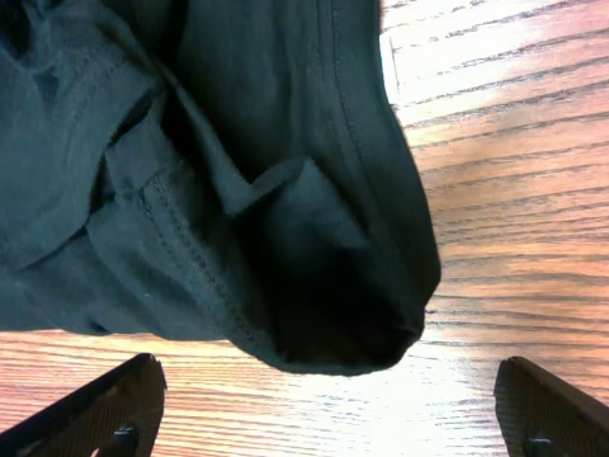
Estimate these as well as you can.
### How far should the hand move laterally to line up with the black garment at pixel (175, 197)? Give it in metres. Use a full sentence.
For the fingers to line up with the black garment at pixel (175, 197), the hand should shift 0.055 m to the left.

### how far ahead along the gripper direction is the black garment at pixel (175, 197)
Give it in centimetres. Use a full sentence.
Looking down the gripper's axis, the fingertips are behind the black garment at pixel (175, 197) by 6.5 cm.

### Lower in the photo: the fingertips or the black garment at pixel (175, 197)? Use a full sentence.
The fingertips are lower in the photo.

